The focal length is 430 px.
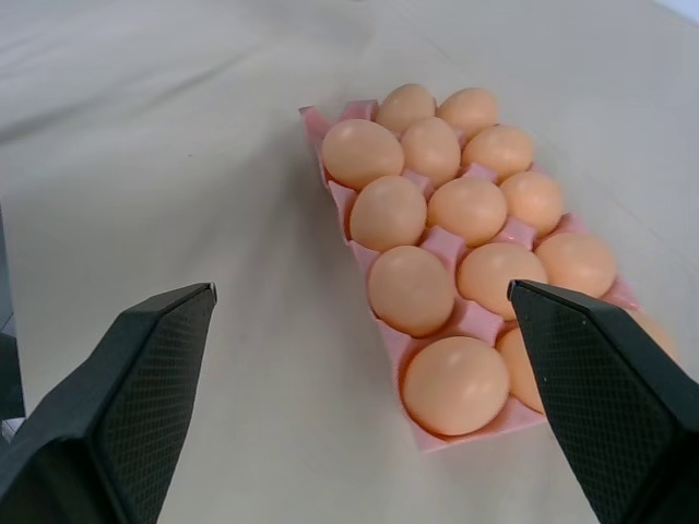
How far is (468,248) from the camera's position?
23.3 cm

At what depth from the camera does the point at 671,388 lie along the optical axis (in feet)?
0.194

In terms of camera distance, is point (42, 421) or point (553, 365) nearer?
point (42, 421)

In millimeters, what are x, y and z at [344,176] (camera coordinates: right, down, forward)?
(0, -48, 246)

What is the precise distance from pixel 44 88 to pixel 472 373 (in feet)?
1.225

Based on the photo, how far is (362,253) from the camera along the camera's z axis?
217 millimetres

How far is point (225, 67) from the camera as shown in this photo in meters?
0.371

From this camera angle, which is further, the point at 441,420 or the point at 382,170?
the point at 382,170

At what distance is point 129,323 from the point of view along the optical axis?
72 millimetres

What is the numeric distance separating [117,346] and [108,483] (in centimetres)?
1.9

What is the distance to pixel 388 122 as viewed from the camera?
0.928ft

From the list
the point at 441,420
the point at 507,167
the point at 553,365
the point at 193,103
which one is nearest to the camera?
the point at 553,365

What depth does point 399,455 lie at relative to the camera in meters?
0.192

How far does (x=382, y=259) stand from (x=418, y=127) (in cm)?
10.1

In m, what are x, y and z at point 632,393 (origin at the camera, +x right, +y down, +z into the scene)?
(0.042, 0.019, 0.062)

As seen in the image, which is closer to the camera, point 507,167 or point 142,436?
point 142,436

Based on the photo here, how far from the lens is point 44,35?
38.1 cm

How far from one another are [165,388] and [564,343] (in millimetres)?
71

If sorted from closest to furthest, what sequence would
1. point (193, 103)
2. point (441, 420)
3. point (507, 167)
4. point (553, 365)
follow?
point (553, 365) → point (441, 420) → point (507, 167) → point (193, 103)

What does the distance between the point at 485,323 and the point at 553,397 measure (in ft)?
0.386

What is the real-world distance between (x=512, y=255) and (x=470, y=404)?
0.078m

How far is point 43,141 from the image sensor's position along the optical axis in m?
0.296

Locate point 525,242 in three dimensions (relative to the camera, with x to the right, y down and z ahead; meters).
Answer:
(0.098, -0.010, 0.232)
